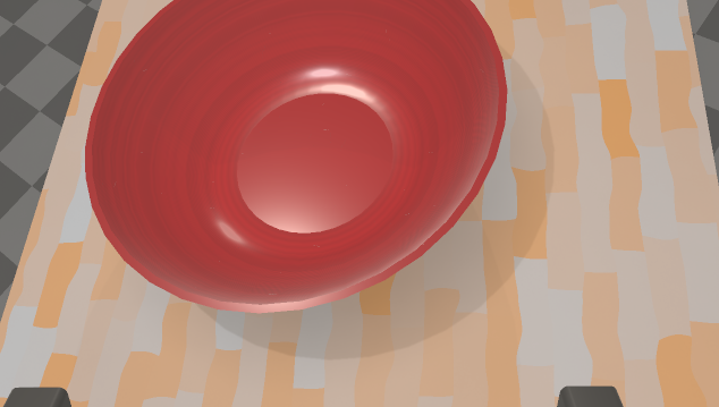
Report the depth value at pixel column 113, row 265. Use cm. 32.0 cm
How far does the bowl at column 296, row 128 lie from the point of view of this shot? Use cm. 32.9 cm
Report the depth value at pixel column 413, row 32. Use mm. 315 mm
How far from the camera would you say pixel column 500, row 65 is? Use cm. 27.0 cm
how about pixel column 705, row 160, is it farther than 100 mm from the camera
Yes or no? yes
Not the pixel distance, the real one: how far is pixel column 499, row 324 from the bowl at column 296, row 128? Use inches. 5.0 in
